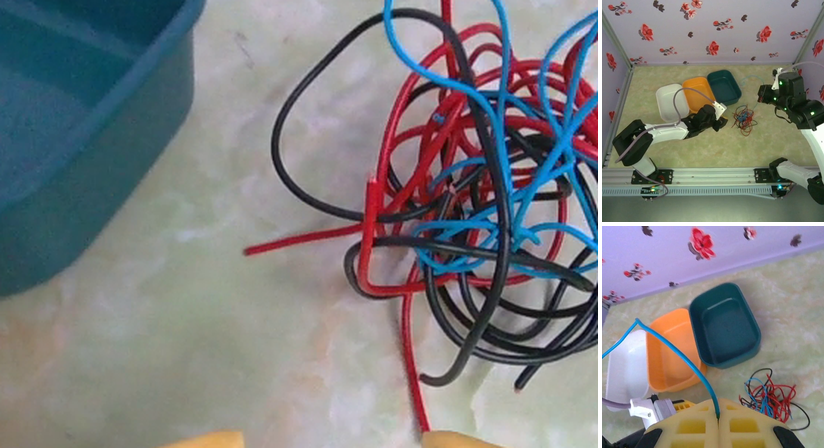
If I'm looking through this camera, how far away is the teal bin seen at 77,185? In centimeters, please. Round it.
The teal bin seen at 77,185 appears at a camera distance of 18 cm.
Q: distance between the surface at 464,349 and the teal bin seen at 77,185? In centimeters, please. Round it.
The straight-line distance between the surface at 464,349 and the teal bin seen at 77,185 is 13 cm.
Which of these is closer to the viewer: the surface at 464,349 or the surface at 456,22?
Comparing the surface at 464,349 with the surface at 456,22, the nearer to the camera is the surface at 464,349.
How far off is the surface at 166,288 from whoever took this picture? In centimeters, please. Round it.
The estimated depth of the surface at 166,288 from the camera is 22 cm.
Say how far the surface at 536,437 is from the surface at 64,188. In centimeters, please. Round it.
The estimated distance from the surface at 64,188 to the surface at 536,437 is 18 cm.
